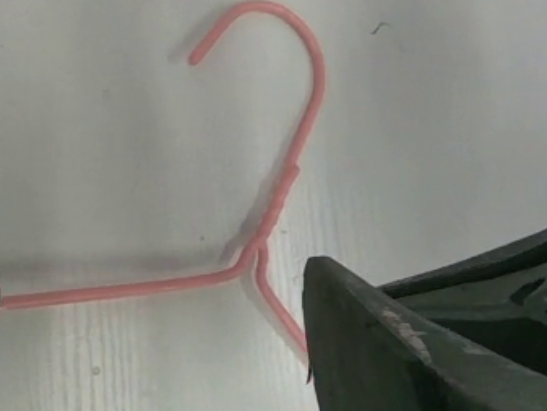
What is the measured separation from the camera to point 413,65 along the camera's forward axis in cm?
30.9

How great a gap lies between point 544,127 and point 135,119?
199 mm

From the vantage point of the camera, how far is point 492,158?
32.8 centimetres

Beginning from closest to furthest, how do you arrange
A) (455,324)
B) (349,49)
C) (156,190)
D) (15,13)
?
(455,324), (15,13), (156,190), (349,49)

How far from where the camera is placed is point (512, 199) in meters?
0.333

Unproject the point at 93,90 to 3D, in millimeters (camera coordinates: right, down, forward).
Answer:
(-63, -40, 237)

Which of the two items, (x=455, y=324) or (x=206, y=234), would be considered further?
(x=206, y=234)

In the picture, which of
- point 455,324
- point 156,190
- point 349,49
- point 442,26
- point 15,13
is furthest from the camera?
point 442,26

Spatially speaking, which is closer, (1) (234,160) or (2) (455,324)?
(2) (455,324)

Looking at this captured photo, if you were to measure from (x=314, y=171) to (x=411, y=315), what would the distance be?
0.169m

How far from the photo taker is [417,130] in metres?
0.308

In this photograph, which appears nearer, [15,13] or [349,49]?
[15,13]

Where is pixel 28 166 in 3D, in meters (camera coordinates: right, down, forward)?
(-0.082, -0.013, 0.225)

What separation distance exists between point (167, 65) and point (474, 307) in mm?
137

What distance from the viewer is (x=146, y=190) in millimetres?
246

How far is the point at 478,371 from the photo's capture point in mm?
92

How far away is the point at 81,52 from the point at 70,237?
6.5 cm

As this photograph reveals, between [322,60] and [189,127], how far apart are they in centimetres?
6.5

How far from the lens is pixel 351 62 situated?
294mm

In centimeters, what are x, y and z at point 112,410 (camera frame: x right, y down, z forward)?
(-5.5, 7.0, 23.6)

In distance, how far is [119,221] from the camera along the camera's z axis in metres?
0.240

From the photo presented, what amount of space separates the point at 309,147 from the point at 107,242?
0.296 ft

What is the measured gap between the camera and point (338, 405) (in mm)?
126
